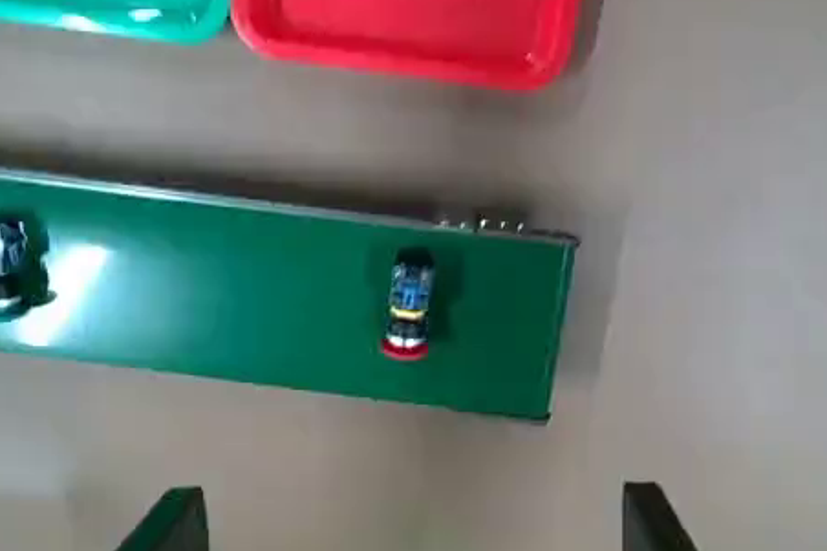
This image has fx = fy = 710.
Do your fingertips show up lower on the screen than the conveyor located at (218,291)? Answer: Yes.
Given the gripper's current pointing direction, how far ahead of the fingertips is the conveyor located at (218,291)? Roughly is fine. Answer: Approximately 16 inches.
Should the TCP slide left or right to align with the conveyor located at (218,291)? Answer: Left, I think.
